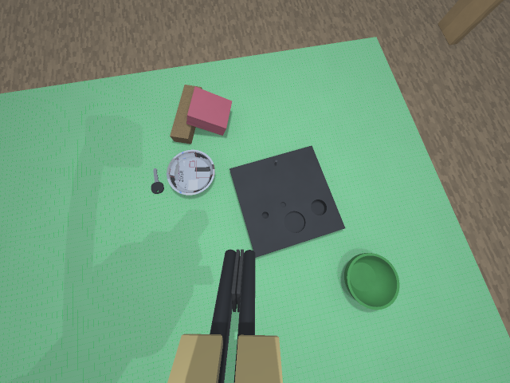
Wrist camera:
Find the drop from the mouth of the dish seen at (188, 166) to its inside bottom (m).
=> 0.012
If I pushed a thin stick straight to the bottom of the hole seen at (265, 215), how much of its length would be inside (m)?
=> 0.009
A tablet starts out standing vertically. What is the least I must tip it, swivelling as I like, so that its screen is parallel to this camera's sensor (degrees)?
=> 77
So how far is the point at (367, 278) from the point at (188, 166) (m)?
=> 0.379
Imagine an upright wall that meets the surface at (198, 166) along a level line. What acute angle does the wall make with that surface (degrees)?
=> 90
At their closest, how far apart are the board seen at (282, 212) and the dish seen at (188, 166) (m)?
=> 0.027
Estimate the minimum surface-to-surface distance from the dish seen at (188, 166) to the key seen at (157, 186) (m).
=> 0.018
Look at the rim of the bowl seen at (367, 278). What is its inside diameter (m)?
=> 0.074
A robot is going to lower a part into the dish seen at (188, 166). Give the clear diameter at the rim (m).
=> 0.081
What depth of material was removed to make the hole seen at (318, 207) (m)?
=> 0.012
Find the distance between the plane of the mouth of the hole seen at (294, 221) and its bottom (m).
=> 0.007
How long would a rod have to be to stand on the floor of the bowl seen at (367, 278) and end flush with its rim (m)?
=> 0.030
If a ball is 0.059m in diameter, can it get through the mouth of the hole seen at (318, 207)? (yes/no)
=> no
